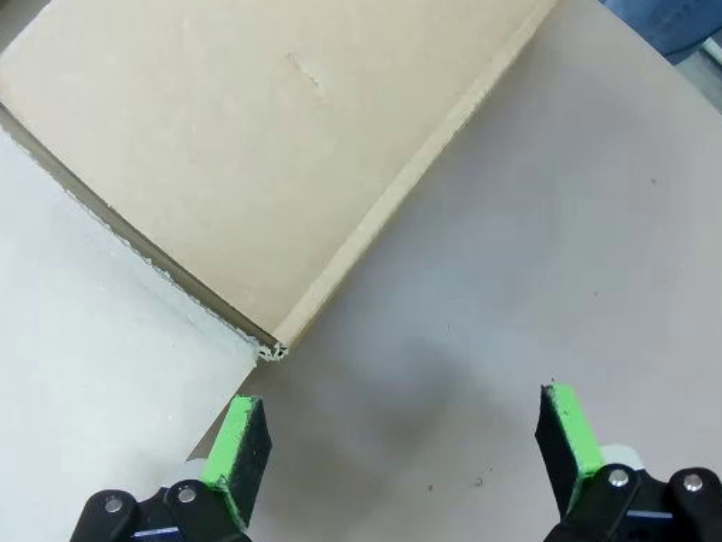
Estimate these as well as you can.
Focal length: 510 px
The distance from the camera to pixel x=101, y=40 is 12.6cm.
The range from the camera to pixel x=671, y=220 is 28.1cm.
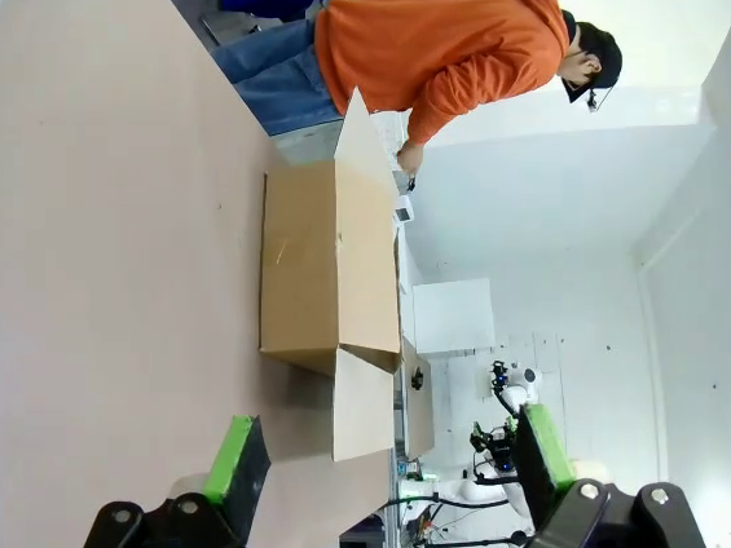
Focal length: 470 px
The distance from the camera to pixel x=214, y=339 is 45.8cm.
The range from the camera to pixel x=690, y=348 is 240.3cm.
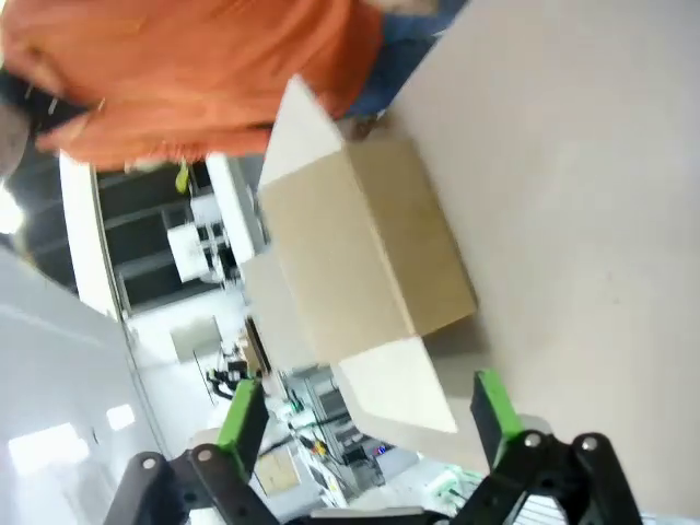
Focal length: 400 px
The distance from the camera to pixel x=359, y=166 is 46.7cm.
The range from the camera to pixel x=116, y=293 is 535.9cm.
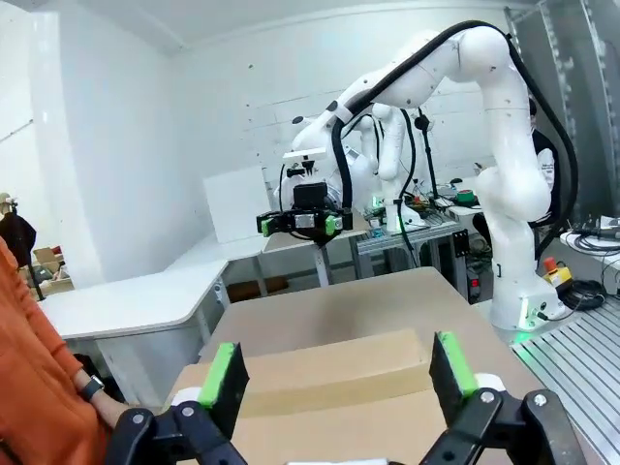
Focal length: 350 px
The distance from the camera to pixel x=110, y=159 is 184.2cm.
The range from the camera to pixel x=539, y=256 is 75.5cm.
